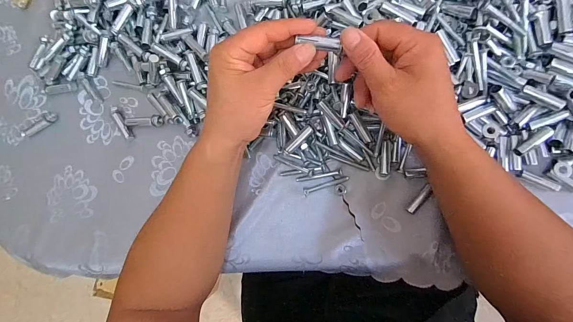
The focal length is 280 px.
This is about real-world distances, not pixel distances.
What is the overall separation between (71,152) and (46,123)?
0.058 meters

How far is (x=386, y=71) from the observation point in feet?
0.780

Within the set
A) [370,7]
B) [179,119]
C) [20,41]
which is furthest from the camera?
[20,41]

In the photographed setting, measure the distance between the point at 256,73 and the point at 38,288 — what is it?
59.08 inches

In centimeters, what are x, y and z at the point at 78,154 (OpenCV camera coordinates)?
(-29.3, -1.0, 40.1)

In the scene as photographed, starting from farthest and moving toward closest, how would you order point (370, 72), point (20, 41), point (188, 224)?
point (20, 41)
point (188, 224)
point (370, 72)

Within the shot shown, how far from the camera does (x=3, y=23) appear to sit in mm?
443

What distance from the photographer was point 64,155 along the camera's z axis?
404mm

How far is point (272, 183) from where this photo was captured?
355mm

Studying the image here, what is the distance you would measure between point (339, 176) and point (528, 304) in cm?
21.1

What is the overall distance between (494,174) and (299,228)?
0.204 meters

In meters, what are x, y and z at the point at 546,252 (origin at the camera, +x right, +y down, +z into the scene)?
(0.219, 0.078, 0.240)

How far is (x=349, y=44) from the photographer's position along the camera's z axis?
244 millimetres

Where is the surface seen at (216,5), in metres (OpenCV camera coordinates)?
(-0.094, -0.212, 0.386)

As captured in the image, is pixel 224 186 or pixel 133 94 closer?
pixel 224 186

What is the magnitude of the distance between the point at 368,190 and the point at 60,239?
16.21 inches

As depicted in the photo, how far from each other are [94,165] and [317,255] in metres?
0.327

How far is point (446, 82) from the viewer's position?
0.239m

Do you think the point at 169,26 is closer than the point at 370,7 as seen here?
No

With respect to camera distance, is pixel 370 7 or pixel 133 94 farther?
pixel 133 94

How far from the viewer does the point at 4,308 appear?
1.207 m

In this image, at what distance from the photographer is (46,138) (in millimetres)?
410

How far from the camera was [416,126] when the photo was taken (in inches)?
9.36
